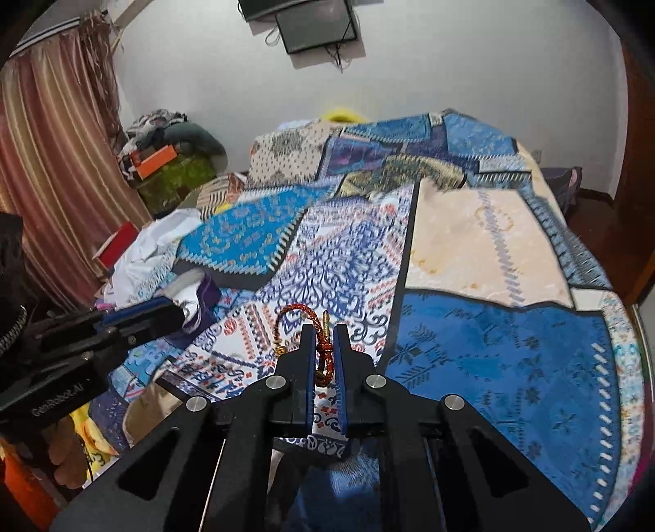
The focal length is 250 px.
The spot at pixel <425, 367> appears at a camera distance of 13 cm.
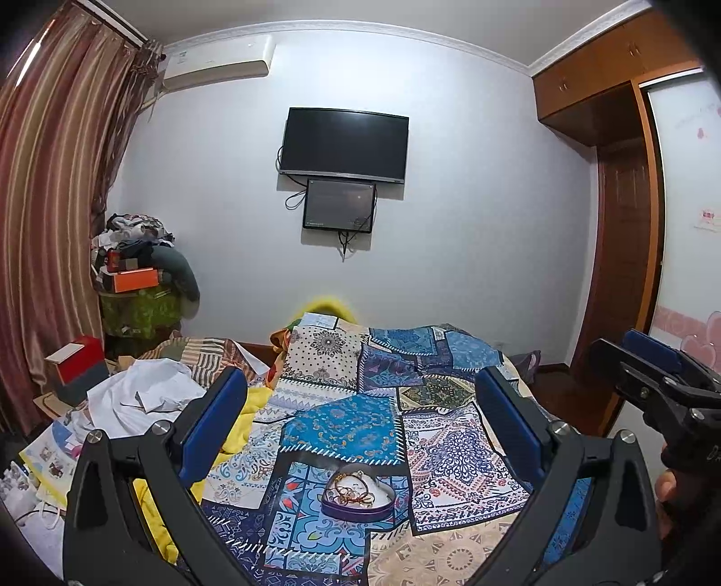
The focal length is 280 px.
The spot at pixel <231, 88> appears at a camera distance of 138 cm.
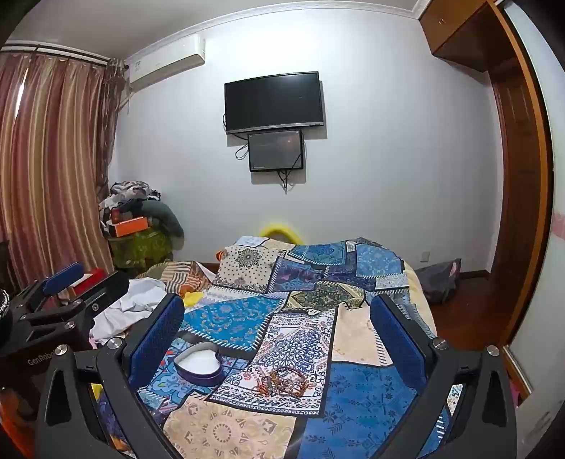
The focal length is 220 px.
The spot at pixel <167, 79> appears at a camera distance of 156 cm.
